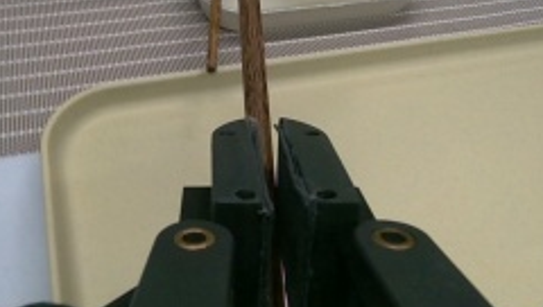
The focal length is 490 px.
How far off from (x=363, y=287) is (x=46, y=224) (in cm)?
13.9

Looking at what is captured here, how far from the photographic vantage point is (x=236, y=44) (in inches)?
10.84

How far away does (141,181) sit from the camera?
20.2 centimetres

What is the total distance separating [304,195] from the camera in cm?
8.1

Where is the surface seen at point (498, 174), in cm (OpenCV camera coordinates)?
(10.4, 1.0, 23.9)

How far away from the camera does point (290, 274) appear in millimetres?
84

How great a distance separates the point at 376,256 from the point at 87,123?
0.179m

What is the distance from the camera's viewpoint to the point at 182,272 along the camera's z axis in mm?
63

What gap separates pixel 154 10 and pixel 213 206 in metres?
0.235

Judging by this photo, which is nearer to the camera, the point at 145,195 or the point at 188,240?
the point at 188,240

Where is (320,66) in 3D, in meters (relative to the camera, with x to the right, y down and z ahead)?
(0.025, -0.045, 0.259)

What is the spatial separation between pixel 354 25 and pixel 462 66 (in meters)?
0.066

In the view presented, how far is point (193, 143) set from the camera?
220 millimetres

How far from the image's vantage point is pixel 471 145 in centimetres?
24.9

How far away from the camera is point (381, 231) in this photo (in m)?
0.073

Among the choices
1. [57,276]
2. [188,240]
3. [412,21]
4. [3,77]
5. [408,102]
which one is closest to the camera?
[188,240]

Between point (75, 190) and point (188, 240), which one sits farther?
point (75, 190)

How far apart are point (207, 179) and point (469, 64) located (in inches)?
6.81

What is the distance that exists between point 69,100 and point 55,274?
8.3 cm

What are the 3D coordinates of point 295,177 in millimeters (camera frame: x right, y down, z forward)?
(4, 4, 85)

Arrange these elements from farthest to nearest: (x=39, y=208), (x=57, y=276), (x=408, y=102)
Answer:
(x=408, y=102) > (x=39, y=208) > (x=57, y=276)

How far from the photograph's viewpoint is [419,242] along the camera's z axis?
0.071 metres

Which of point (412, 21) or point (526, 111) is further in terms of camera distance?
point (412, 21)
